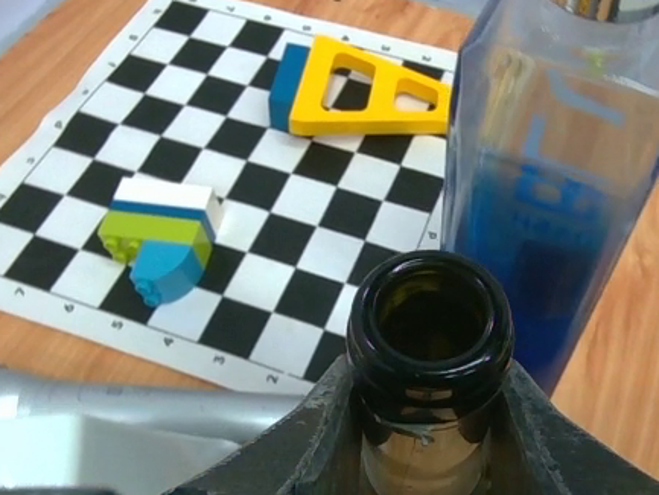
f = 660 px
pixel (490, 395) depth value ... 106 mm
pixel (57, 151) distance to camera ... 546 mm
spatial distance pixel (57, 151) to pixel (490, 395) ... 506 mm
